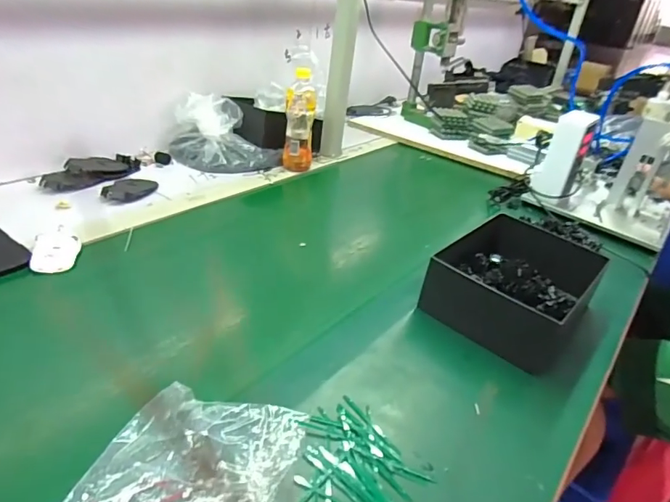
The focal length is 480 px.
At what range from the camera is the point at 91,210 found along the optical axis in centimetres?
82.9

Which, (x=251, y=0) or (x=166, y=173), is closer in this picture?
(x=166, y=173)

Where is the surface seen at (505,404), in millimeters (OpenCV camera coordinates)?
(196, 176, 550)

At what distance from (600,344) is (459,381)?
24.0 centimetres

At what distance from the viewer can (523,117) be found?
1.45 metres

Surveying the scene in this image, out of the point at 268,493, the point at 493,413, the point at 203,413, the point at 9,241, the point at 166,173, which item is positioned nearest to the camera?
the point at 268,493

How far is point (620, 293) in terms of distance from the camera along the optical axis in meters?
0.79

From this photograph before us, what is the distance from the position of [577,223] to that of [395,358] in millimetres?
568

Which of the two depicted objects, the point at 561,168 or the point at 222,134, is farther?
the point at 222,134

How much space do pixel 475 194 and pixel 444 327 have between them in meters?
0.64

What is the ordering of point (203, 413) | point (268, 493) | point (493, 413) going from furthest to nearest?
point (493, 413)
point (203, 413)
point (268, 493)

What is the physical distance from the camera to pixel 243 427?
46.6 cm

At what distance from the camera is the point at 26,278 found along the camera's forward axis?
0.68 metres

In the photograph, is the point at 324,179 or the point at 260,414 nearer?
the point at 260,414

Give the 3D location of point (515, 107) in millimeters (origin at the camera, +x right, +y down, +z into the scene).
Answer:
(561, -445, 1485)

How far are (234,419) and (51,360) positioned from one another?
0.43 meters

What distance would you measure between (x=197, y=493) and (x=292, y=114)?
811 mm

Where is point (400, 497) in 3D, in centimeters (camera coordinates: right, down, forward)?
(5.9, 22.4, 43.5)

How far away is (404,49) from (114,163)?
1043 millimetres

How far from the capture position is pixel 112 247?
0.76 metres

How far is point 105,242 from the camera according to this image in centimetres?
75.6

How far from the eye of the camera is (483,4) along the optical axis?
2567 mm

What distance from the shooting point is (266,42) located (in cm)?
130.1
